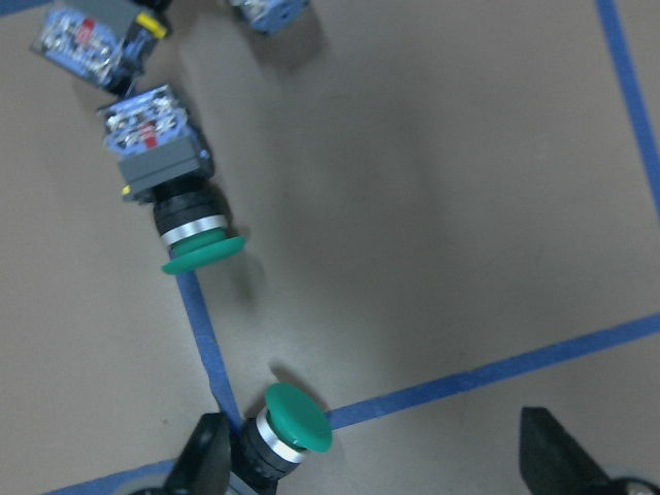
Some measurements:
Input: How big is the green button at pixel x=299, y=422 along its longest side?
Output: approximately 3.6 centimetres
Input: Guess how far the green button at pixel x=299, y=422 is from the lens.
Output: approximately 20.6 centimetres
